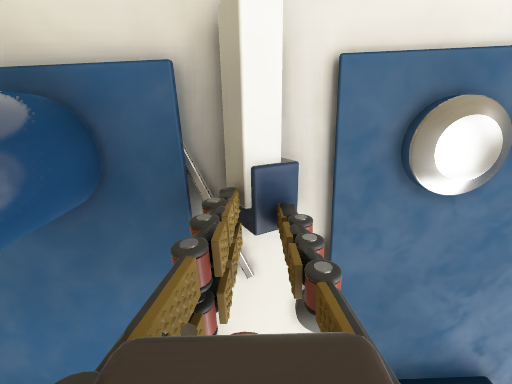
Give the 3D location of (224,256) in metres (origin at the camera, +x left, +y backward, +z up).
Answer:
(0.014, -0.116, -0.029)

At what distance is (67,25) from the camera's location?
0.187 m

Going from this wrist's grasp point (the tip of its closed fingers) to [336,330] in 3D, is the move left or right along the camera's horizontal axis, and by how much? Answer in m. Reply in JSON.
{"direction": "right", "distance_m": 0.023}

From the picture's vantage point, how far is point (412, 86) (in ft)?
0.622

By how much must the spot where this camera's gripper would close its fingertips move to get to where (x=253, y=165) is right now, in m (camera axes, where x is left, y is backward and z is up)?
(0.004, -0.002, 0.041)

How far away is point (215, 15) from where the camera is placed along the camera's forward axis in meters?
0.186

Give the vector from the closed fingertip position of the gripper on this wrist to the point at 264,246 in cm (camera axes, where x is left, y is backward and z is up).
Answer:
(-0.6, -7.4, -2.8)

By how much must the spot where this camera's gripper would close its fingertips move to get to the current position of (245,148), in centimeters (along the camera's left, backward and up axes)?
(0.9, 0.4, 5.1)

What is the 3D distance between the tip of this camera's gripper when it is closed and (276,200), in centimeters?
2.5

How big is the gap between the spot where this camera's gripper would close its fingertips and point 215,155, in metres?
0.081

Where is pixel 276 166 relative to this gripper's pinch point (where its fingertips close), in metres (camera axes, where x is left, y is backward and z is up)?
(-0.012, -0.007, 0.040)

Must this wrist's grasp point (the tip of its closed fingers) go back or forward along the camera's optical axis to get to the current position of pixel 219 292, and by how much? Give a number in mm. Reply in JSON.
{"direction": "back", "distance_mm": 53}

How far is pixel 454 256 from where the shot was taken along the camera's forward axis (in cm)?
23.2

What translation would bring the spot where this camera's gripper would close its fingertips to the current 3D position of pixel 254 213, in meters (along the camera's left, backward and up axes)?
(0.003, -0.008, 0.008)

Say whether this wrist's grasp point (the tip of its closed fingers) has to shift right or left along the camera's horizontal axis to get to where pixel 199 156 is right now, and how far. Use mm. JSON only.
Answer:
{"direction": "left", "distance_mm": 50}

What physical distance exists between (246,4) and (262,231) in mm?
138

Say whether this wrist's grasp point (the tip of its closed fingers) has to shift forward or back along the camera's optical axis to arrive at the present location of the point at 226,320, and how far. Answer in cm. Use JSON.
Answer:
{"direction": "back", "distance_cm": 4.9}

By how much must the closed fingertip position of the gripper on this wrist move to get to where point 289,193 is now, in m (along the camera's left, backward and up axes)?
(-0.022, -0.018, 0.022)

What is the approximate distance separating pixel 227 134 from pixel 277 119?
37 millimetres

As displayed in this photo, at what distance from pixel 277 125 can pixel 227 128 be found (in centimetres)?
3.5
